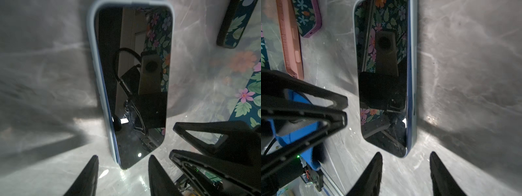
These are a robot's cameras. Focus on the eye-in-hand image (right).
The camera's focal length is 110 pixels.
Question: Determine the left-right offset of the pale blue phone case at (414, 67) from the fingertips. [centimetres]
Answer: 1.0 cm to the right, roughly.

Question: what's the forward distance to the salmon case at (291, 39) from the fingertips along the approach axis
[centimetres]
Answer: 17.6 cm from the fingertips.

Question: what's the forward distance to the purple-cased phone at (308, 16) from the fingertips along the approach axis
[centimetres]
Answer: Approx. 14.9 cm.

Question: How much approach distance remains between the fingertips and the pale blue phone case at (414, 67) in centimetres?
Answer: Still 3.4 cm.

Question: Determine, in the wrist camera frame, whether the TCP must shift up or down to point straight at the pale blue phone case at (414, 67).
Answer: Up, in the camera frame.

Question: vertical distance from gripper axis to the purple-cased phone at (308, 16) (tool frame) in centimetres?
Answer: Just 11.2 cm up.

